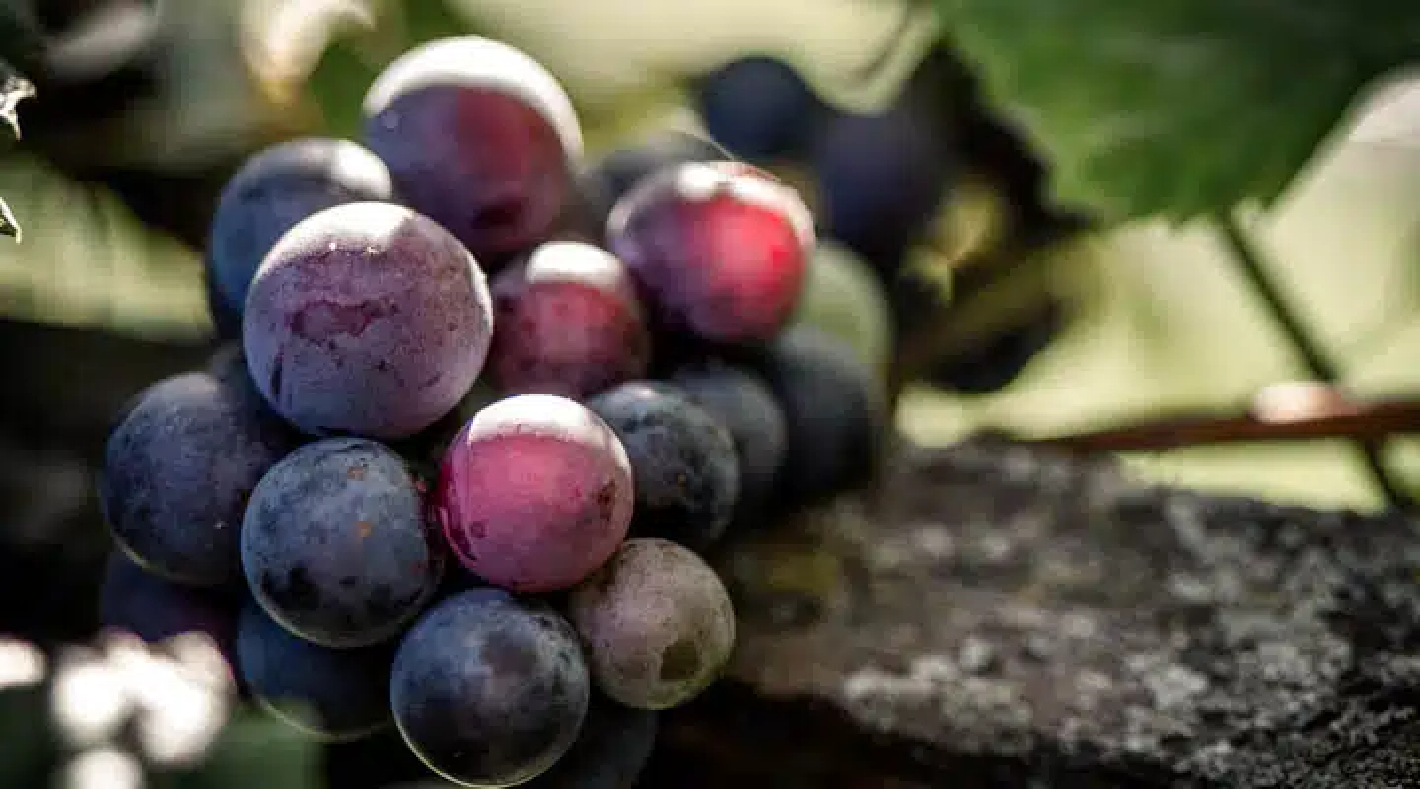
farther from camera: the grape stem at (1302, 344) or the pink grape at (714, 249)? the grape stem
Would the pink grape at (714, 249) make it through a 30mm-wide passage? yes
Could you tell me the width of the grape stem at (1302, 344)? 2mm
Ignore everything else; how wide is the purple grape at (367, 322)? 15mm
